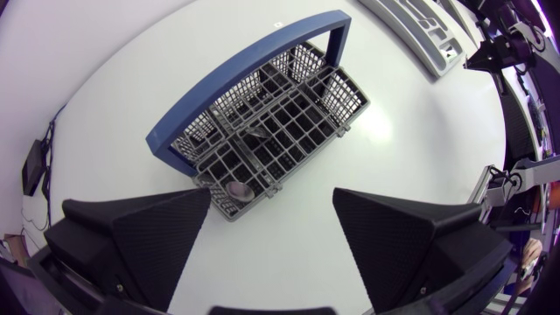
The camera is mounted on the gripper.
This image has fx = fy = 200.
Input: depth of the spoon bowl at (238, 189)
(Unit: metres) Roughly is fine.
Output: 0.18
Input: How far apart, point to point, are the basket at (293, 114) and the spoon bowl at (238, 189)? (Unit: metres) Roughly is fine.
Output: 0.11
Input: Depth reading at the basket at (293, 114)? (Unit: metres) Roughly is fine.
Output: 0.23
Input: Which has the larger distance to the camera, the surface at (253, 61) or the surface at (399, 27)?
Output: surface at (399, 27)
Input: From where this photo was taken, how far away is the surface at (359, 47)? (Unit: metres) Roughly is fine.
Output: 0.39
Input: Which one's nearer, the surface at (395, 112) or the surface at (312, 45)?
Output: surface at (312, 45)
